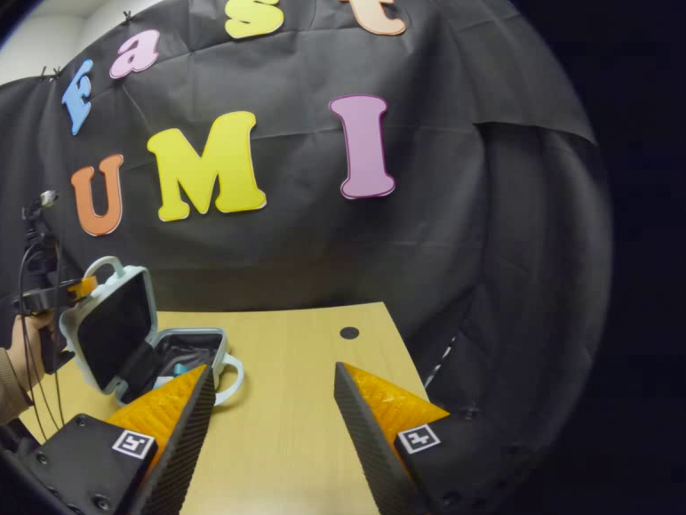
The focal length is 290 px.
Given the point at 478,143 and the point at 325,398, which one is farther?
the point at 478,143

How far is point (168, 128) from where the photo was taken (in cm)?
73.1

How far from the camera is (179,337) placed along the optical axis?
0.69 metres

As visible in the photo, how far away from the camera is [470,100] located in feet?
2.71

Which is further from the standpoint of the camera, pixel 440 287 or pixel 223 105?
pixel 440 287

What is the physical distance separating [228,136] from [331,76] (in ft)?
1.27

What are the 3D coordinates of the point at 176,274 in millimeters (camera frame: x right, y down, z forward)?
(-557, 59, 870)

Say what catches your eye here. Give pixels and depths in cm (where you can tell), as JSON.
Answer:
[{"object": "lid", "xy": [115, 327]}, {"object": "suitcase", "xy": [149, 354], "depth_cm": 56.0}, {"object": "desk", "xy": [291, 426], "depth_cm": 49.8}]

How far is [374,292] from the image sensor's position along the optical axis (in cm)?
97.5

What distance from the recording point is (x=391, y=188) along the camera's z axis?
2.838ft

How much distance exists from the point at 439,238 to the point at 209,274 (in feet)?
2.55

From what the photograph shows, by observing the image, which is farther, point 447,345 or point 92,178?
point 447,345

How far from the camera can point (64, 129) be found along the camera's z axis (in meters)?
0.71

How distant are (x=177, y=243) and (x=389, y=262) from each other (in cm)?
69.9

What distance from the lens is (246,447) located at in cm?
43.2

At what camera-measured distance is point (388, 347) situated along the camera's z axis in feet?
2.51

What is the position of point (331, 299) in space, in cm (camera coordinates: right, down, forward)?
(-3.6, 15.4, 96.1)

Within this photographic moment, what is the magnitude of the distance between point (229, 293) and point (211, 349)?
0.26m
